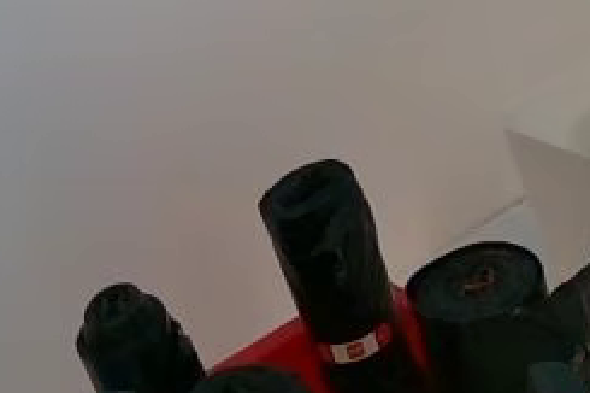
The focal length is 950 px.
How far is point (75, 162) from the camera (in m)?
0.514
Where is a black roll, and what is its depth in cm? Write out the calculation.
Pixel: (316, 213)
Edge pixels: (314, 341), (392, 311)
Apparent span = sqrt((392 - 314)^2 + (341 - 311)^2) = 84 px
True span ≈ 3.7 cm
Depth = focal length * true span / apparent span = 950 * 3.7 / 84 = 41.8 cm
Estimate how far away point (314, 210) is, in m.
0.394
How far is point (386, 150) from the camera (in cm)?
61.2
